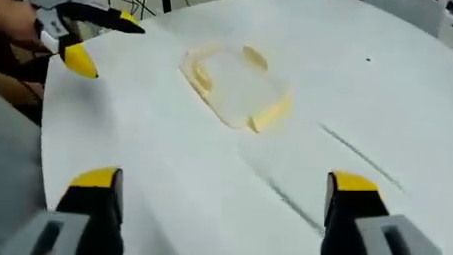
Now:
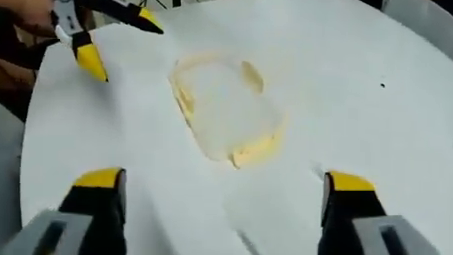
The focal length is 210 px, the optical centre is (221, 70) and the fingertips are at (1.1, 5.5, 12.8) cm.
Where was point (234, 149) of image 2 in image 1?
[252, 117]
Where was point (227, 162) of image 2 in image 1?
[247, 128]
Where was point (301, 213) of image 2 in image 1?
[319, 162]
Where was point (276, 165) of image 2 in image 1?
[289, 127]
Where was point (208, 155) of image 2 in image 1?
[228, 124]
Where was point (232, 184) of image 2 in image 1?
[254, 145]
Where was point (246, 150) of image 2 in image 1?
[262, 117]
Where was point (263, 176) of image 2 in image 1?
[280, 136]
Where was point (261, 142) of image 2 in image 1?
[272, 110]
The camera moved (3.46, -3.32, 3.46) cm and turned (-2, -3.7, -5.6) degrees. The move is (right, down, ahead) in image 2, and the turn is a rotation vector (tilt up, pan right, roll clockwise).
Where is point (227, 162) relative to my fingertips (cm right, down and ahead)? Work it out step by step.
Same point in image 1: (247, 128)
Lens distortion: too large to triangulate
Depth by eye ≈ 21.0 cm
Right of the camera ≈ 0.6 cm
Down from the camera ≈ 9.8 cm
Offset = (right, down, depth) - fingertips = (0.6, 9.8, 21.0) - (1.1, 5.5, 12.8) = (-0.5, 4.3, 8.2) cm
Would closing now pinch that exact spot? no
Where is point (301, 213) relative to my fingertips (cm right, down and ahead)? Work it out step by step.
Same point in image 1: (319, 162)
Lens distortion: too large to triangulate
Depth by eye ≈ 16.0 cm
Right of the camera ≈ 7.8 cm
Down from the camera ≈ 13.9 cm
Offset = (right, down, depth) - fingertips = (7.8, 13.9, 16.0) - (1.1, 5.5, 12.8) = (6.7, 8.4, 3.2) cm
Would closing now pinch that exact spot? no
